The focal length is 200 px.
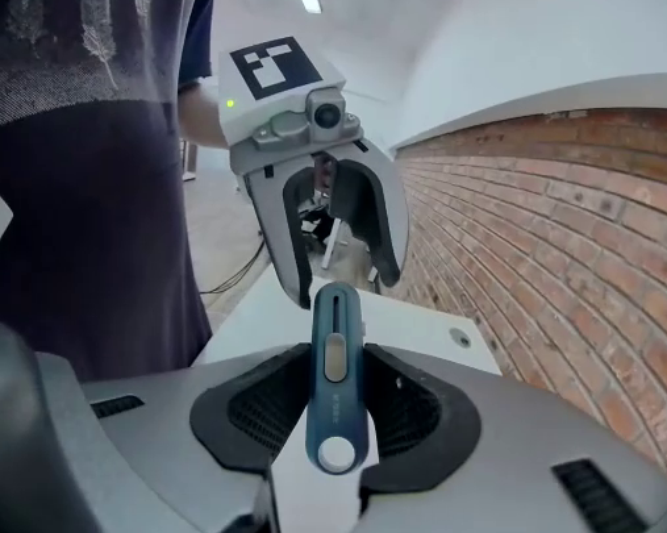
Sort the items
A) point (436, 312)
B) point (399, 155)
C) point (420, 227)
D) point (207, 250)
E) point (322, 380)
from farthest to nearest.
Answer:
point (399, 155) > point (207, 250) > point (420, 227) > point (436, 312) > point (322, 380)

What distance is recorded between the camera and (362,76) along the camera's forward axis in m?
2.31

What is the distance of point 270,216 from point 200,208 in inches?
127.93

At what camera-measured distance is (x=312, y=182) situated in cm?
13.7

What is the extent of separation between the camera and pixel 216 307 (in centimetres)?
130.3

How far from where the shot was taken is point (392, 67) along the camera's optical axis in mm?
2160

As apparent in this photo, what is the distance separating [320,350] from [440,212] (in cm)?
115.8

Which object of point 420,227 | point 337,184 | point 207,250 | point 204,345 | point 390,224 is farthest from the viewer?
point 207,250

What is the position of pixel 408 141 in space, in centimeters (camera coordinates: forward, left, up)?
(171.5, -76.2, 124.9)

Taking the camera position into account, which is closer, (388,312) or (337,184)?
(337,184)

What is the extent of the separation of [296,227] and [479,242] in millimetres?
784

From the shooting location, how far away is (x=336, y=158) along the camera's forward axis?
130 mm

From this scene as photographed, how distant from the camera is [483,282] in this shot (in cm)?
59.1

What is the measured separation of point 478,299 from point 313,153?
2.352 ft

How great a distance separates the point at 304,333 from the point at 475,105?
3.348 feet

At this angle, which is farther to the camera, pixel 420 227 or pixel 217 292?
pixel 217 292

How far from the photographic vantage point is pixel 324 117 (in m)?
0.11

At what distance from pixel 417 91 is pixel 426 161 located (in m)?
0.98

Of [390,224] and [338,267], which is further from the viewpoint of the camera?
[338,267]

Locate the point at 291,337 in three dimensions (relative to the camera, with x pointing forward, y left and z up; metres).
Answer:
(0.335, 0.073, -0.124)

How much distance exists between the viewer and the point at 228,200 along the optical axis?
121.51 inches

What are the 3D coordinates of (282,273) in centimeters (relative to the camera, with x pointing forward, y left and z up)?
(11.4, 3.0, -0.4)

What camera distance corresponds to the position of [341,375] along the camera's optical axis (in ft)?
0.31
